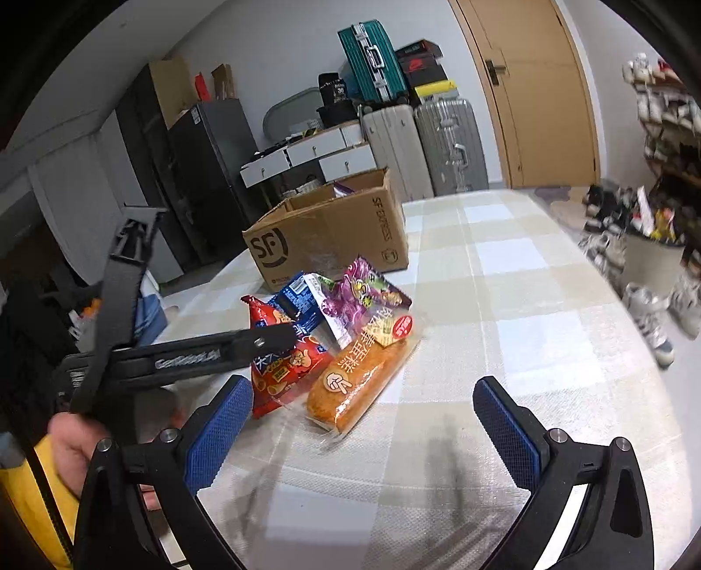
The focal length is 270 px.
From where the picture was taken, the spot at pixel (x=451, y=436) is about 0.15 meters away.
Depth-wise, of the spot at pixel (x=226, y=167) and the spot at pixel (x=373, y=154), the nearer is the spot at pixel (x=373, y=154).
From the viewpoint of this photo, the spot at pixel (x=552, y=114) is 1.39 meters away.
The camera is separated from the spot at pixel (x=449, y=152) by 1.40 meters.
